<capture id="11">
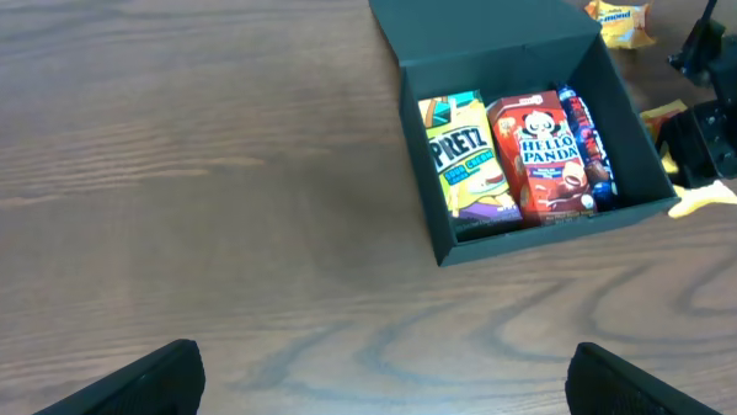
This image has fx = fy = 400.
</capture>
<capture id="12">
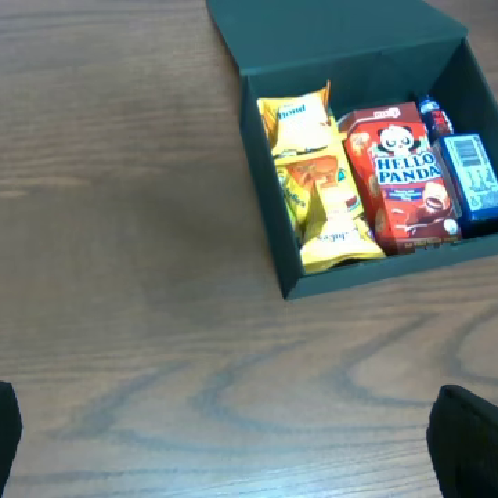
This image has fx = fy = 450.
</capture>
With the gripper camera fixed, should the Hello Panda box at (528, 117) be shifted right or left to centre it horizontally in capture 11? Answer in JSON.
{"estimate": "left"}
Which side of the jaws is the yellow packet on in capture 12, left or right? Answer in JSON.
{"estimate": "right"}
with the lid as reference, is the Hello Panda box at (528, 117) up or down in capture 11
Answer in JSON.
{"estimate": "down"}
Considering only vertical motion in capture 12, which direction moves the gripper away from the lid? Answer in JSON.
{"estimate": "down"}
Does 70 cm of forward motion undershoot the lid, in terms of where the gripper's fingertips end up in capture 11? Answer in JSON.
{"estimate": false}
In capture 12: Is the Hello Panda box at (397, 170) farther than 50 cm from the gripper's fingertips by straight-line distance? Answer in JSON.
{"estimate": false}
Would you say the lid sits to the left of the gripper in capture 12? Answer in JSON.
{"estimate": false}
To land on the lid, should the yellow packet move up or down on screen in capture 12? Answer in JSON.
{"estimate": "up"}
